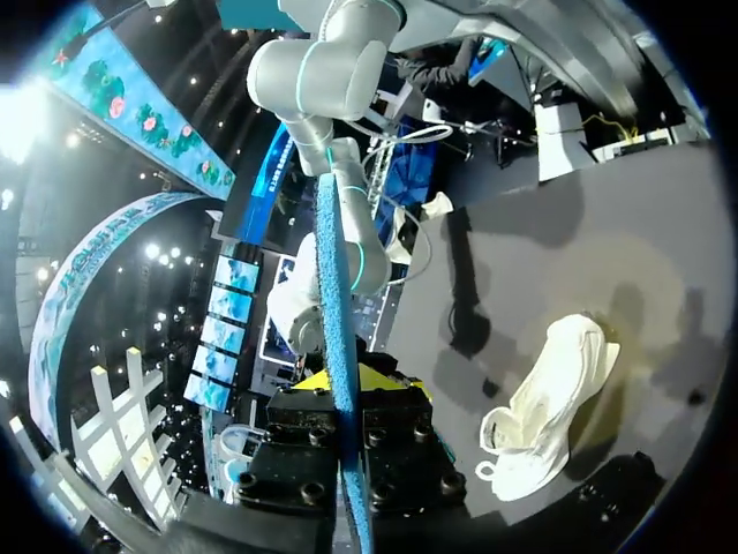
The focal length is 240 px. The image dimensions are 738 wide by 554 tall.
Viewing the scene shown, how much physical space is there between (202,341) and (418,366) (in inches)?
269.75

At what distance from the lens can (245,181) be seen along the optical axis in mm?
2081

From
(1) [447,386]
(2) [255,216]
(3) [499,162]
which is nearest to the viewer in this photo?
(1) [447,386]

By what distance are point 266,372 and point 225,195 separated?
471.6 centimetres

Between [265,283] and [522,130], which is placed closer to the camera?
[522,130]

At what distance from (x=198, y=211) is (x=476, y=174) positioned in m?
5.675

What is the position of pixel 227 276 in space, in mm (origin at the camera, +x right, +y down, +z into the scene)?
(-3557, 6, 5873)

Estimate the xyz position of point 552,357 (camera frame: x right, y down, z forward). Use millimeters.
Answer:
(239, 101, 221)

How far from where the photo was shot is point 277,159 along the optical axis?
2.128m

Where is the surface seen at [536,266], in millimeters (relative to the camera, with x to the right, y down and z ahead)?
(319, -18, 358)

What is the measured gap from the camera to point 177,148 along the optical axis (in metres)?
3.066

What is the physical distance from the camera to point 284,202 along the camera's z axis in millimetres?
2428

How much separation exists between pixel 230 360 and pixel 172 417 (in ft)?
9.340

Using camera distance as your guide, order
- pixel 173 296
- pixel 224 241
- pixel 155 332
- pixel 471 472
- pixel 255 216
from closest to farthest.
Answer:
pixel 471 472 → pixel 255 216 → pixel 155 332 → pixel 173 296 → pixel 224 241

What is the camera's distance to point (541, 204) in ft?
1.195

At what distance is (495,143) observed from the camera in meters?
1.636

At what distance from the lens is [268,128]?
2115mm

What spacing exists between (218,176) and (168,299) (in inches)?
124.33

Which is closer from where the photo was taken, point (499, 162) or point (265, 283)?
point (499, 162)

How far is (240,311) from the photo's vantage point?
19.406 feet

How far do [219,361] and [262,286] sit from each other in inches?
97.16

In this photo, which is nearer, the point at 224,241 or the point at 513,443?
the point at 513,443

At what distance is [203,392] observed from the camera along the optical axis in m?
5.284
